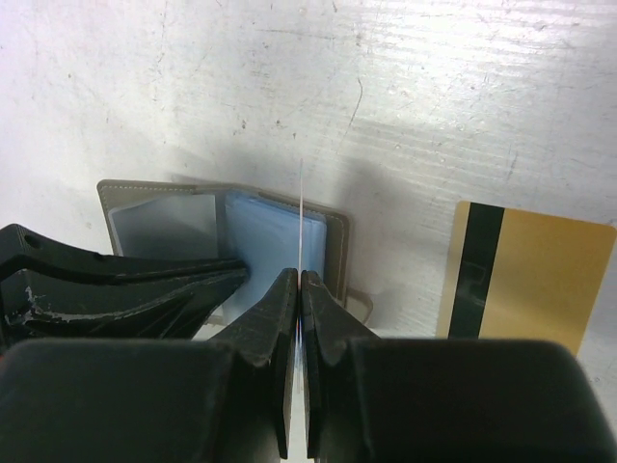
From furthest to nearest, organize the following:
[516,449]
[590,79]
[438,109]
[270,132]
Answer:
[270,132] > [438,109] > [590,79] > [516,449]

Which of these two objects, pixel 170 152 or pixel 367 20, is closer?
pixel 367 20

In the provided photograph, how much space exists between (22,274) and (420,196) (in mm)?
160

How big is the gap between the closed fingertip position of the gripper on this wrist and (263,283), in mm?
83

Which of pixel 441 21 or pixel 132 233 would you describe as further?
pixel 132 233

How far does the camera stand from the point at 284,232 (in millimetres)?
202

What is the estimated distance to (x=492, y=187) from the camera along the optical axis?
14.5 cm

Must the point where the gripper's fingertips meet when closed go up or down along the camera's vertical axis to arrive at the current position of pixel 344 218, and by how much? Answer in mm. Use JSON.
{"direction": "up", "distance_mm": 25}

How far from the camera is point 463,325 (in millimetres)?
170

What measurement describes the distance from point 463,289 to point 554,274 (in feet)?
0.116

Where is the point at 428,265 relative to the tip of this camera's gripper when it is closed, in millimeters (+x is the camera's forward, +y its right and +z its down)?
(21, 58, -3)

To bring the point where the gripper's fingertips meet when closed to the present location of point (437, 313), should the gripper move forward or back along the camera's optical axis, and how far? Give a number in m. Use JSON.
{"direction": "forward", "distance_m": 0.026}

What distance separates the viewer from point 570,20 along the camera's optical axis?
0.118 meters

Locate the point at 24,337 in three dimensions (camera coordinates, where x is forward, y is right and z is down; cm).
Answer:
(13.6, -10.2, 3.9)

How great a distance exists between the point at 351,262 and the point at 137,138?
0.581ft

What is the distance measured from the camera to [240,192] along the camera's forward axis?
22.2 centimetres

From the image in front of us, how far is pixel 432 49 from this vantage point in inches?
5.59

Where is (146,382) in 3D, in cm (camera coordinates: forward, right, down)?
(3.1, -1.3, 1.3)

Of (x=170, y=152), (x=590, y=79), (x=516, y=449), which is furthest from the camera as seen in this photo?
(x=170, y=152)

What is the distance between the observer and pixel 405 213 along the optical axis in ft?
0.555

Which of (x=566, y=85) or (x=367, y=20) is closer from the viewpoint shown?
(x=566, y=85)

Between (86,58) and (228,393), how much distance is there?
30.8 cm

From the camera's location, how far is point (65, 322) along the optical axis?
14.4 centimetres

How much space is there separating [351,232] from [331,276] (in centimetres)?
3.0

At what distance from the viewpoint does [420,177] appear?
6.30 inches

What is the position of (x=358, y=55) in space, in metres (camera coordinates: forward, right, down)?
(0.159, 0.022, -0.073)

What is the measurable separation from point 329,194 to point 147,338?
0.396 ft
